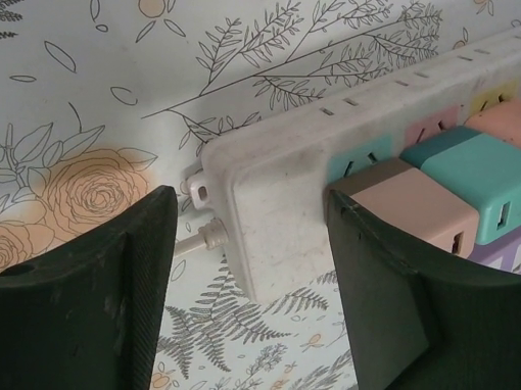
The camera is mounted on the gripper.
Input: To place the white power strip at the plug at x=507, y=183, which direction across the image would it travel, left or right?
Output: right
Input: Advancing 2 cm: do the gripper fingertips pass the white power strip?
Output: yes
